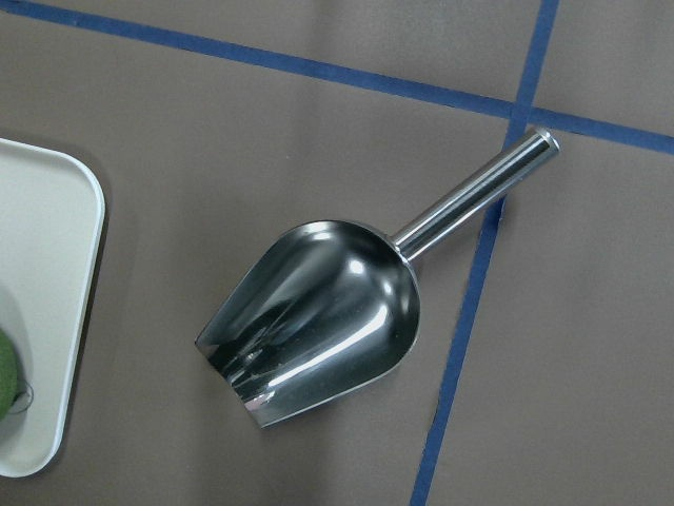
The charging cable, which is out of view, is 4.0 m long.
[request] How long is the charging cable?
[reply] The charging cable is 4.0 m long.
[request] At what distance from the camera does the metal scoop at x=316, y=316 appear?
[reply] 11.1 inches
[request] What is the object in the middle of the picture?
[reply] A shiny metal scoop.
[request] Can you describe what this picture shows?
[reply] A shiny metal scoop lies on a grey-brown surface marked with blue lines, with part of a white tray holding something green at the left edge.
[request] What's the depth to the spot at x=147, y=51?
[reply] 12.1 inches
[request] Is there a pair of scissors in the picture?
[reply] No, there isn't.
